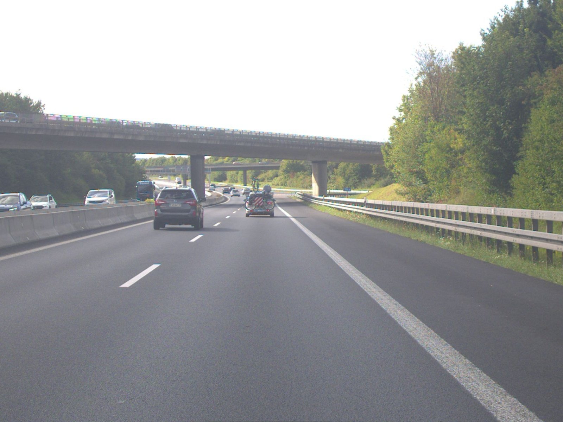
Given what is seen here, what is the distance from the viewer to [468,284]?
20104mm

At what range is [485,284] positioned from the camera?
20.2 meters

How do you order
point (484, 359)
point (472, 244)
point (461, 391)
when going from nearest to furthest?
point (461, 391), point (484, 359), point (472, 244)

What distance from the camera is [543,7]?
5195cm

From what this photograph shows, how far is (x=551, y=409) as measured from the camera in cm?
872

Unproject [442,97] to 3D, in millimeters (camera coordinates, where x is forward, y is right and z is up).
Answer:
(71966, 9635, 6702)

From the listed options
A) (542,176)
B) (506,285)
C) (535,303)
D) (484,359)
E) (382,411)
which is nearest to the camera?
(382,411)

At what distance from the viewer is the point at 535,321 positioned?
572 inches

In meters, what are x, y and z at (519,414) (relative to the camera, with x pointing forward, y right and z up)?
(8.50, 1.68, -1.42)

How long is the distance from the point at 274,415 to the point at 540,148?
36.0m

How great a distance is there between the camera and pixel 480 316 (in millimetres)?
15076

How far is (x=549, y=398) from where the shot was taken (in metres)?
9.13

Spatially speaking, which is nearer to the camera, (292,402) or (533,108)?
(292,402)

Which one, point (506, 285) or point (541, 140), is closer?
point (506, 285)

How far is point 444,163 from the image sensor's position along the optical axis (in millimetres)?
65111

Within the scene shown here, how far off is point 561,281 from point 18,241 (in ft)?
53.9

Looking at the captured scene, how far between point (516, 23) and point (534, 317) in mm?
39605

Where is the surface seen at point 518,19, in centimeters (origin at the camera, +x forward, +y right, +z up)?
(5372, 1055, 846)

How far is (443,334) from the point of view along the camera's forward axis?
43.0ft

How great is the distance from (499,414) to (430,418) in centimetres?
48

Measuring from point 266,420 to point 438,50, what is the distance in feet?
212

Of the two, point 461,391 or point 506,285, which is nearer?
point 461,391

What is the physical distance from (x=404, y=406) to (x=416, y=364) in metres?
2.14
